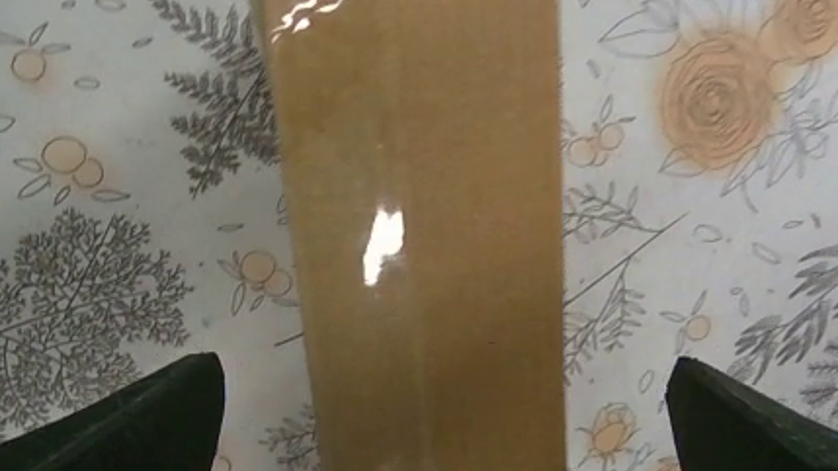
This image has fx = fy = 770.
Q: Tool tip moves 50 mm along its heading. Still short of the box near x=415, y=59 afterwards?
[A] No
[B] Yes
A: A
